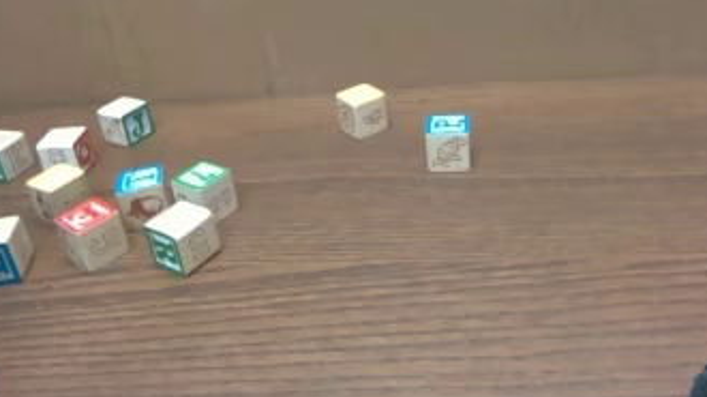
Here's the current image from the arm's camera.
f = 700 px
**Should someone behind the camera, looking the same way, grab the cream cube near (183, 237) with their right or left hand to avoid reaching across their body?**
left

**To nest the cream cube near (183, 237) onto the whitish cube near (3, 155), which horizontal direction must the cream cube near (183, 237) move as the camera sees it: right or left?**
left

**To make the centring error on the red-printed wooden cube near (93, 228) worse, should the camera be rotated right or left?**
right

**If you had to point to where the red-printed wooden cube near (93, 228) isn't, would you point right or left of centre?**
right

